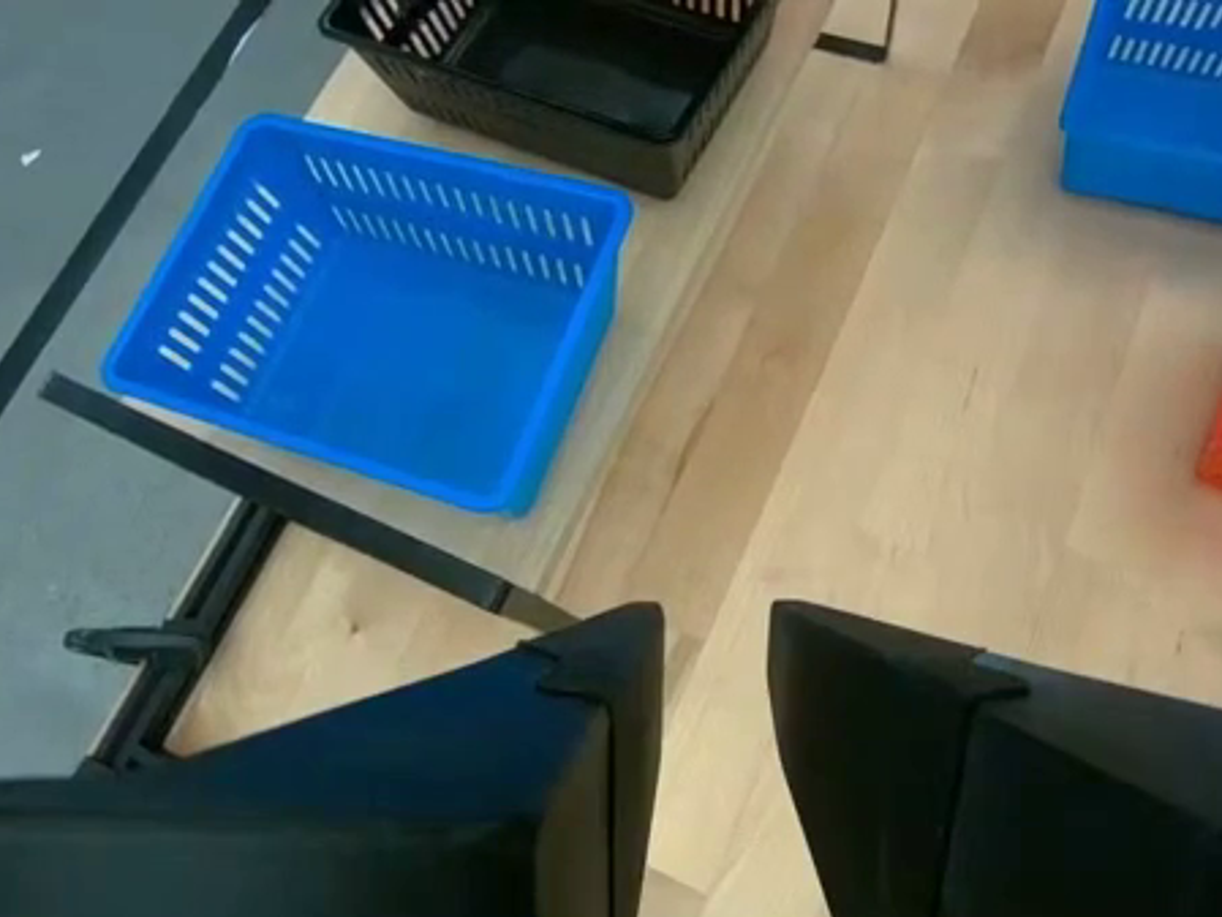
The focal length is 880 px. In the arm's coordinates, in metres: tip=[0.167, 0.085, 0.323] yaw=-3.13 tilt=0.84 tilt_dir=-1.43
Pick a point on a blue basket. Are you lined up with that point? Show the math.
Blue basket: at (376, 303)
Where the gripper would land if lowered straight down: (764, 871)
Offset right in the picture: about -0.131 m
Offset up in the picture: about 0.189 m
Picture right, in the arm's axes = (cos(yaw), sin(yaw)) = (cos(-3.13), sin(-3.13)) = (-1.000, -0.012)
Picture up, in the arm's axes = (-sin(yaw), cos(yaw)) = (0.012, -1.000)
Move = offset right * picture right + offset up * picture up = -0.131 * (-1.000, -0.012) + 0.189 * (0.012, -1.000) = (0.133, -0.187) m
New position = tip + move = (0.167, 0.085) + (0.133, -0.187) = (0.300, -0.102) m
Length of the move = sqrt(0.133^2 + (-0.187)^2) = 0.229 m
Lined up (within 0.02 m)? 0.229 >= 0.02, so no
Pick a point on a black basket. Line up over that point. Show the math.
Black basket: at (594, 80)
Where the gripper would land if lowered straight down: (764, 871)
Offset right in the picture: about -0.049 m
Offset up in the picture: about 0.310 m
Picture right, in the arm's axes = (cos(yaw), sin(yaw)) = (cos(-3.13), sin(-3.13)) = (-1.000, -0.012)
Picture up, in the arm's axes = (-sin(yaw), cos(yaw)) = (0.012, -1.000)
Move = offset right * picture right + offset up * picture up = -0.049 * (-1.000, -0.012) + 0.310 * (0.012, -1.000) = (0.053, -0.309) m
New position = tip + move = (0.167, 0.085) + (0.053, -0.309) = (0.220, -0.224) m
Length of the move = sqrt(0.053^2 + (-0.309)^2) = 0.314 m
Already lined up (within 0.02 m)? 0.314 >= 0.02, so no
